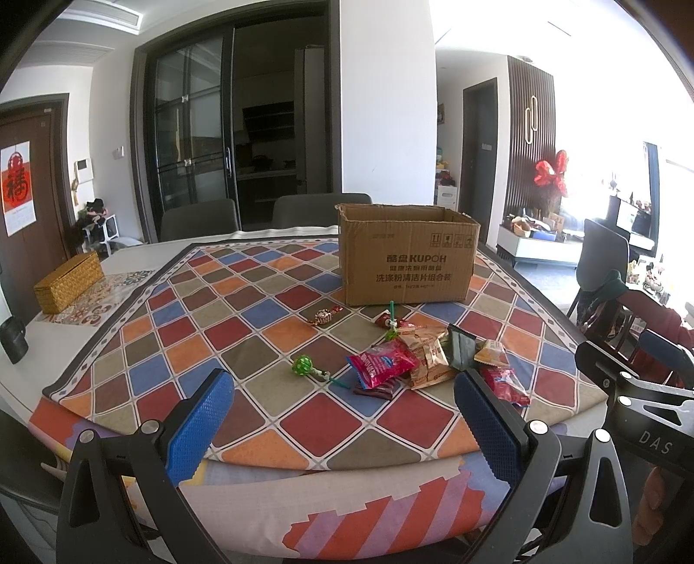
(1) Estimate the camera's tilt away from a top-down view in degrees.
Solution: about 63 degrees
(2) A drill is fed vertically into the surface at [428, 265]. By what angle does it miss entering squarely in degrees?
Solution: about 89 degrees
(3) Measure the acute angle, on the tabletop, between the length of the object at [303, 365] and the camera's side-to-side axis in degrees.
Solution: about 9 degrees
